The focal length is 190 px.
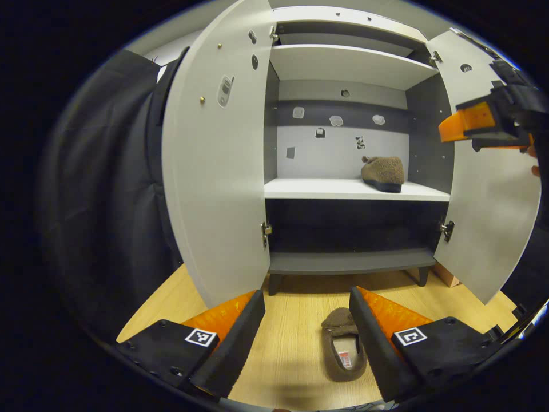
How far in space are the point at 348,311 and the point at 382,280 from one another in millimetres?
256

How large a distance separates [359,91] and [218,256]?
0.79 meters

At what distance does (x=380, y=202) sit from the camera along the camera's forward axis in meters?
0.62

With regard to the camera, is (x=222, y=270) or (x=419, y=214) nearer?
(x=222, y=270)

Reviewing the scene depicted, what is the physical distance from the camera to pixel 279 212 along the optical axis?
2.253 feet

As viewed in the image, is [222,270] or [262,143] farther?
[262,143]

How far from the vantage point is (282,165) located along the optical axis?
703 millimetres

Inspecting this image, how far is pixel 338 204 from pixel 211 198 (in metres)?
0.55

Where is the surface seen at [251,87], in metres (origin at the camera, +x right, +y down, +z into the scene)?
(-0.054, -0.244, 0.267)

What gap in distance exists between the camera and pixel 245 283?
296mm

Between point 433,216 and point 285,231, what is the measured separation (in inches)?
20.28

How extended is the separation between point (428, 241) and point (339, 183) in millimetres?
375

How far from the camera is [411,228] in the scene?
0.54m

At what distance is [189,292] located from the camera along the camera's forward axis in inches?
18.96

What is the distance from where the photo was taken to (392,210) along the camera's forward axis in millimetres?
623

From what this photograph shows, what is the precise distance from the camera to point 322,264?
17.67 inches

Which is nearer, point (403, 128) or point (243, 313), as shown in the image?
point (243, 313)

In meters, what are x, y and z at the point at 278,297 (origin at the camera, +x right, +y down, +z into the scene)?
(0.000, 0.315, 0.491)

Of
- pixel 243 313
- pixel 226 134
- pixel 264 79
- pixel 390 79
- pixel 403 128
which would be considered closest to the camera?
pixel 243 313

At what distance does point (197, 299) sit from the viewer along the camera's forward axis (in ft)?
1.49

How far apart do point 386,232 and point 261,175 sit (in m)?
0.51

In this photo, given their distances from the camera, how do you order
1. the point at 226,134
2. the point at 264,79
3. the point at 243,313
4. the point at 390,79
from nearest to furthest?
1. the point at 243,313
2. the point at 226,134
3. the point at 264,79
4. the point at 390,79

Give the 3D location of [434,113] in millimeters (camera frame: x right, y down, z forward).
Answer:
(489, -353, 339)
